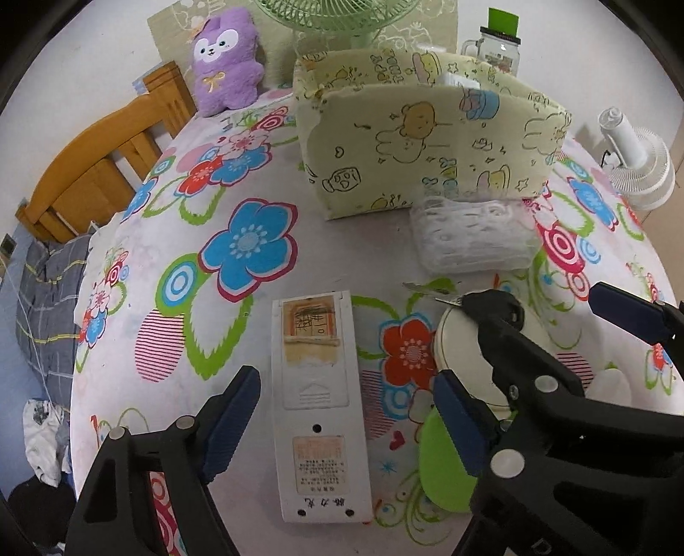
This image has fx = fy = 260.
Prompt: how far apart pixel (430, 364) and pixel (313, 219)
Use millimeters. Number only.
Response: 131

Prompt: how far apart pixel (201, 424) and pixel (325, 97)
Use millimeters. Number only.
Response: 145

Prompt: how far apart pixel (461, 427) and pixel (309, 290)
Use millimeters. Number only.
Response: 119

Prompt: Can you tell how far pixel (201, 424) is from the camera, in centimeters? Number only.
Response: 7.1

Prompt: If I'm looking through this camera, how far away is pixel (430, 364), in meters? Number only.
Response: 0.137

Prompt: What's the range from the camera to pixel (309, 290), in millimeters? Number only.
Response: 165

